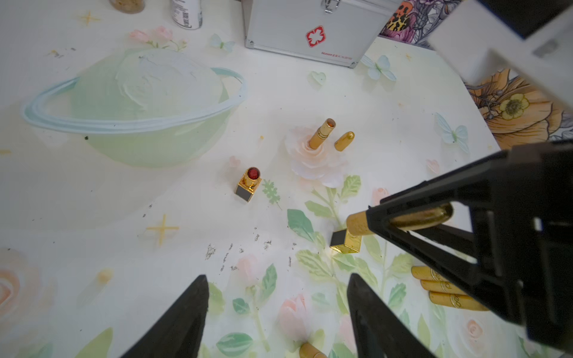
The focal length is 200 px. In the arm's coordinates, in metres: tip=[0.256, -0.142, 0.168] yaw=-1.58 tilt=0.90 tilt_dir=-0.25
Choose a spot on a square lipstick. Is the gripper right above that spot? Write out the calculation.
Square lipstick: pixel (247, 184)
Going straight down, the gripper lands at: (240, 272)
Error right in the picture ≈ -0.004 m
Error up in the picture ≈ 0.090 m
Picture right, in the arm's axes = (cos(yaw), sin(yaw)) = (cos(-1.58), sin(-1.58)) = (-0.009, -1.000)
Picture up, in the arm's axes = (-sin(yaw), cos(yaw)) = (1.000, -0.009)
Move = error right × picture right + error up × picture up = -0.004 × (-0.009, -1.000) + 0.090 × (1.000, -0.009) = (0.090, 0.003) m
New position = tip + move = (0.256, -0.142) + (0.090, 0.003) = (0.346, -0.139) m
Distance to move = √(0.090² + 0.003²) = 0.090 m
Lined up (within 0.02 m)? 0.090 ≥ 0.02, so no
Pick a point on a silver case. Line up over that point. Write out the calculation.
Silver case: pixel (309, 31)
Going straight down, the gripper lands at: (240, 272)
Error right in the picture ≈ 0.093 m
Error up in the picture ≈ 0.379 m
Picture right, in the arm's axes = (cos(yaw), sin(yaw)) = (cos(-1.58), sin(-1.58)) = (-0.009, -1.000)
Picture up, in the arm's axes = (-sin(yaw), cos(yaw)) = (1.000, -0.009)
Move = error right × picture right + error up × picture up = 0.093 × (-0.009, -1.000) + 0.379 × (1.000, -0.009) = (0.378, -0.096) m
New position = tip + move = (0.256, -0.142) + (0.378, -0.096) = (0.634, -0.238) m
Distance to move = √(0.378² + (-0.096)²) = 0.390 m
Lined up before the move (within 0.02 m)? 0.390 ≥ 0.02, so no
